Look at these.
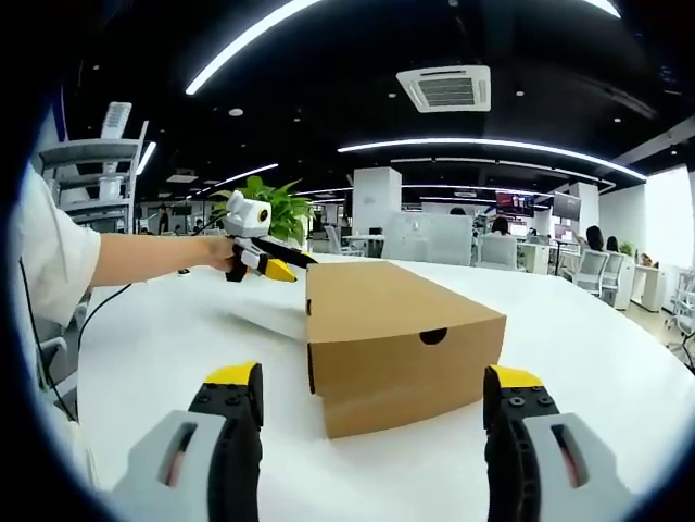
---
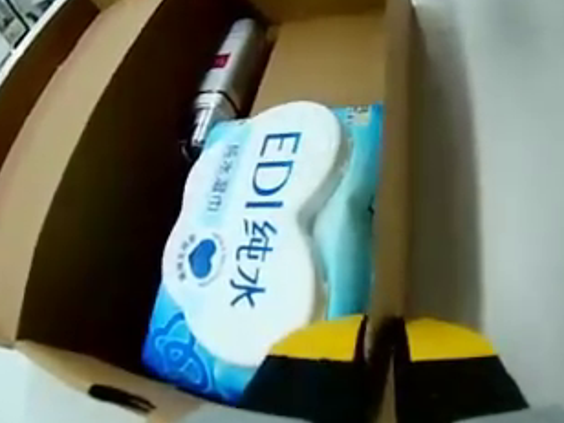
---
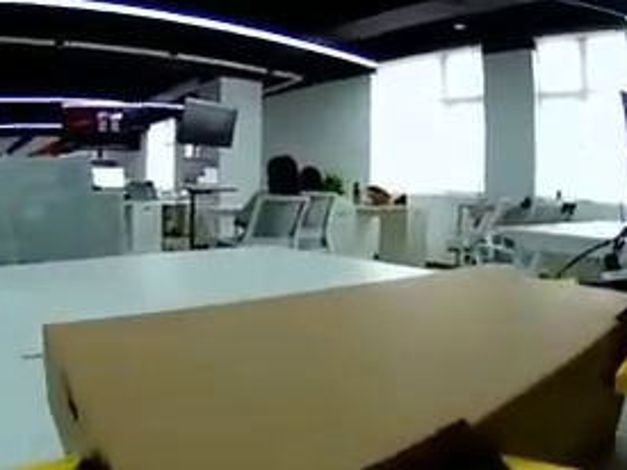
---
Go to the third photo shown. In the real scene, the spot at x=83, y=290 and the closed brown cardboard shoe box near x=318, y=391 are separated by 636 mm, point to point.
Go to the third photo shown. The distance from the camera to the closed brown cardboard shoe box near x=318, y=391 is 127 mm.
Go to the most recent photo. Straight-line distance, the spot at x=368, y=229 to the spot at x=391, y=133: 1619 mm.
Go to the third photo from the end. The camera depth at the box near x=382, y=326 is 149 mm.
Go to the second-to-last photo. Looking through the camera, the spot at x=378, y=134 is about 156 mm away.
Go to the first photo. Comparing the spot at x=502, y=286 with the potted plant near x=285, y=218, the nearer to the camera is the spot at x=502, y=286.
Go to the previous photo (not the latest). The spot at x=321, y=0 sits 268 mm from the camera.
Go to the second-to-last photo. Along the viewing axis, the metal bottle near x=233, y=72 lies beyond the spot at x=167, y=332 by 98 mm.
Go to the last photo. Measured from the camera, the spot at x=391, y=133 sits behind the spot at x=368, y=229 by 964 mm.
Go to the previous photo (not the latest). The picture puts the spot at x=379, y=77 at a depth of 232 mm.
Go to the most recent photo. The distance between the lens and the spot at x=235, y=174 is 6186 mm.
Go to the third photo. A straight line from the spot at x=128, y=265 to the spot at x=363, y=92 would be 5550 mm long.
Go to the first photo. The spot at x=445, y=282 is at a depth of 673 mm.
